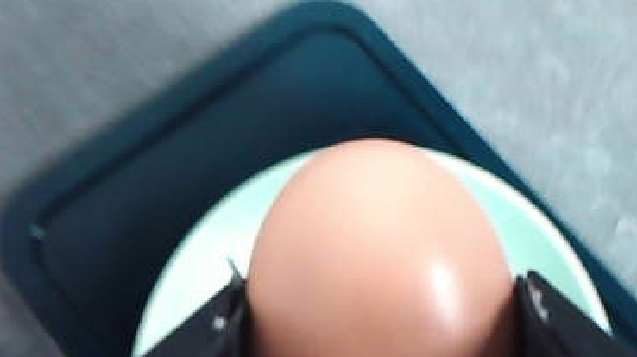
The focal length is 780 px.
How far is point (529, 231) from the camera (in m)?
0.25
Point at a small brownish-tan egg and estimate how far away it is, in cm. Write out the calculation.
Pixel: (382, 311)
Endpoints: (251, 338), (513, 325)
Apparent span = √((513 - 251)² + (338 - 325)²) = 262 px
Actual span ≈ 3.9 cm
Depth = focal length · actual span / apparent span = 780 · 3.9 / 262 = 11.6 cm
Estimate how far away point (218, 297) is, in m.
0.12
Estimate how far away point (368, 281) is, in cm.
11.1
